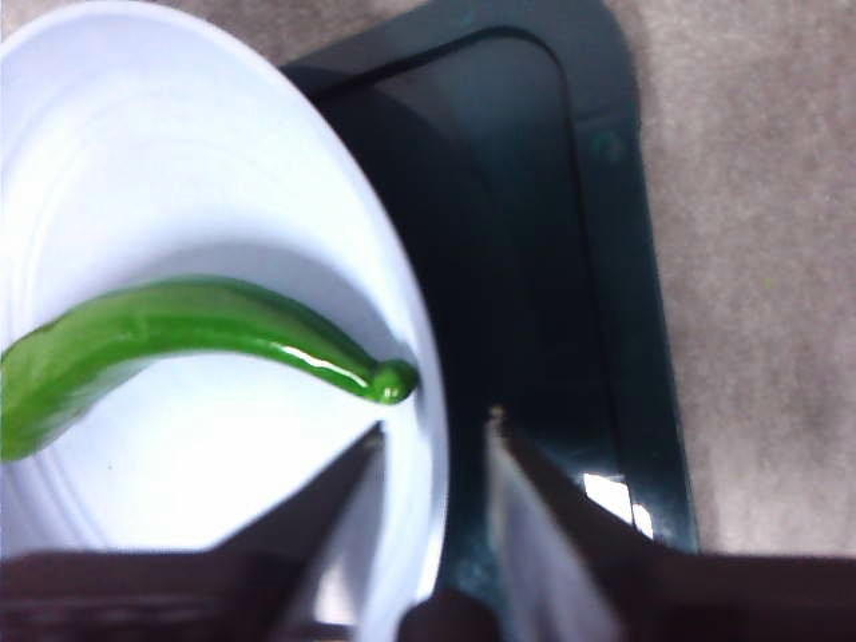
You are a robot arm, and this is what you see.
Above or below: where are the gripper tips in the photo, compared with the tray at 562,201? below
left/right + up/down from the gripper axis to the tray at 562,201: right: 1.0 in, up: 1.9 in
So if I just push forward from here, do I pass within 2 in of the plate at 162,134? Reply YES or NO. NO
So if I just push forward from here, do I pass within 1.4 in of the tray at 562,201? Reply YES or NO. NO
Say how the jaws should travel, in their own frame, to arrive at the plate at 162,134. left: 2.8 in, up: 2.4 in, forward: 1.9 in
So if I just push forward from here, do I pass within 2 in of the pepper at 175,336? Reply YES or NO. NO
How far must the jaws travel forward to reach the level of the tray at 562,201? 0.6 in
